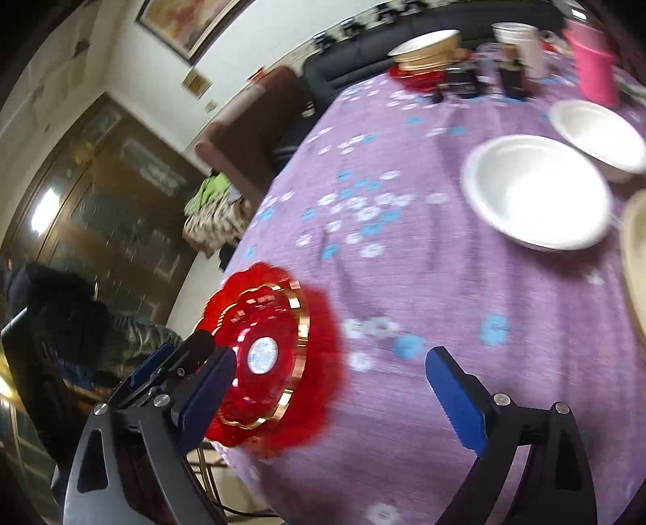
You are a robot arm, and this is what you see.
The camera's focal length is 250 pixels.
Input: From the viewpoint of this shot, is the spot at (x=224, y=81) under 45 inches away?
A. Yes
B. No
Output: B
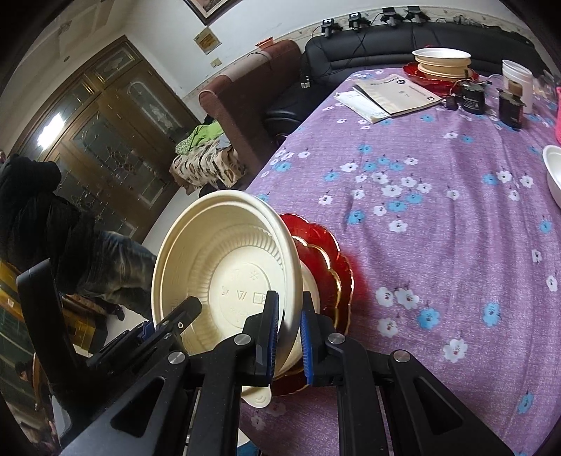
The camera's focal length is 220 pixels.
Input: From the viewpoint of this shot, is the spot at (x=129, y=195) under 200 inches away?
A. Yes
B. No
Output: A
